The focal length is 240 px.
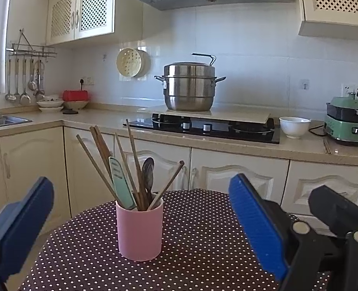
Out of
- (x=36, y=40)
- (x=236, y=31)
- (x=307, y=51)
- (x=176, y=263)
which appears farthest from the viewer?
(x=36, y=40)

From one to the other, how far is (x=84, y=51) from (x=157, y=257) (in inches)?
76.26

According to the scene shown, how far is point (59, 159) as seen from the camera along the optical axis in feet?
4.37

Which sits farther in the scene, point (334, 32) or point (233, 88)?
point (233, 88)

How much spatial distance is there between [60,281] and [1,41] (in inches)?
69.90

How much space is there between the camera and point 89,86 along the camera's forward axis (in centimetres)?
193.0

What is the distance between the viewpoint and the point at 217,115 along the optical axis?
1.15 meters

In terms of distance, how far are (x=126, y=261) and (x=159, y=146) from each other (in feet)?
2.32

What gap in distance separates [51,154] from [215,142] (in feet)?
3.12

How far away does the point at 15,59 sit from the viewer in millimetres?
1400

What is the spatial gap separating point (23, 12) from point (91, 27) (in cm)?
64.4

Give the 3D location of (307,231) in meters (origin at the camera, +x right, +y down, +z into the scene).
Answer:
(0.053, 0.036, 0.083)

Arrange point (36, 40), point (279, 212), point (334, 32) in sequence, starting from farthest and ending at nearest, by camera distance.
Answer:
point (36, 40)
point (334, 32)
point (279, 212)

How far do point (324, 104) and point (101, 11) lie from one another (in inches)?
60.01

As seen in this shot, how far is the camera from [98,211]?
1.826ft

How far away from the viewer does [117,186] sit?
40.8 centimetres

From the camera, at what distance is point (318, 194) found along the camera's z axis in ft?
0.39

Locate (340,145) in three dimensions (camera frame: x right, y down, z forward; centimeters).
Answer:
(69.6, 2.8, 85.9)

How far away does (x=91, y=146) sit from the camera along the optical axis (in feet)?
4.11

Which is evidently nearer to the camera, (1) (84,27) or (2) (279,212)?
(2) (279,212)

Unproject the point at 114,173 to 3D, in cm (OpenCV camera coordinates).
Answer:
(-11.1, 5.0, 40.8)

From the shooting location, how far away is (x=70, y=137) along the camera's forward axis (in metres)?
1.32
